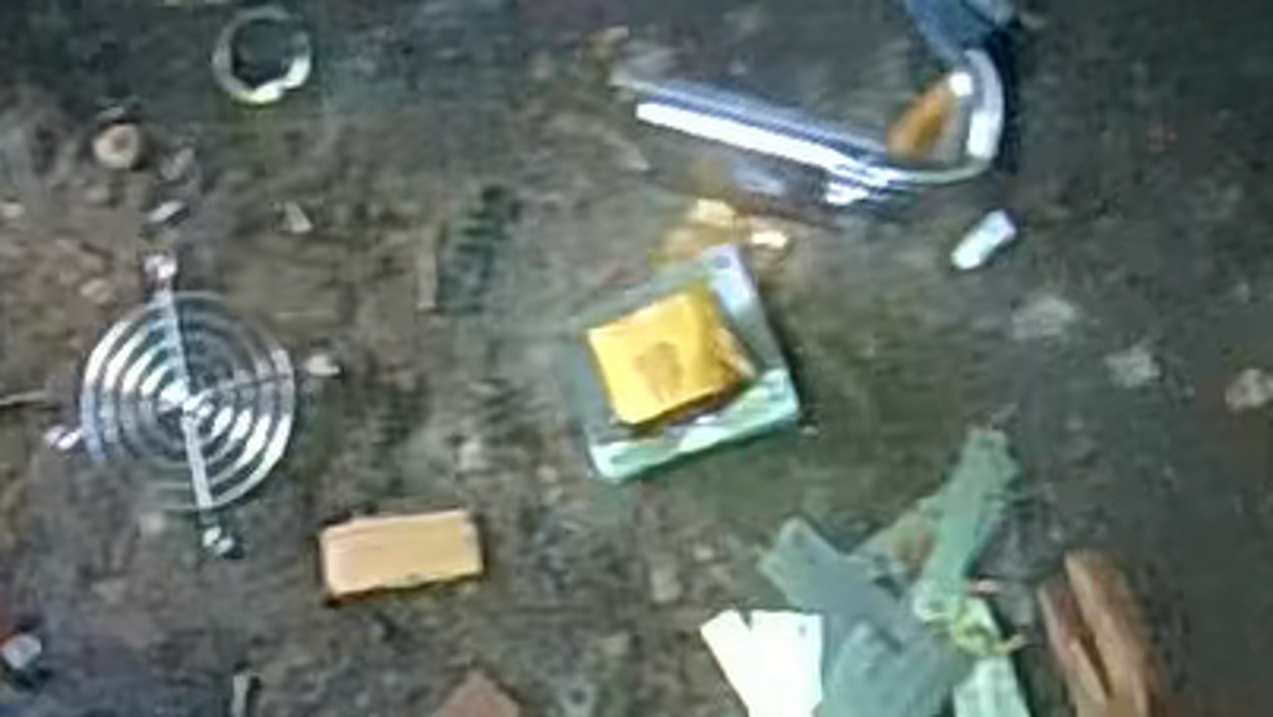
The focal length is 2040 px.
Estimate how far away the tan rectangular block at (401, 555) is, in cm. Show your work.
Edges: (319, 566), (481, 540)
Physical span ≈ 5.5 cm
Span in the image = √((481 - 319)² + (566 - 540)²) = 164 px
Distance from the camera = focal length × physical span / span in the image = 2040 × 5.5 / 164 = 68.4 cm
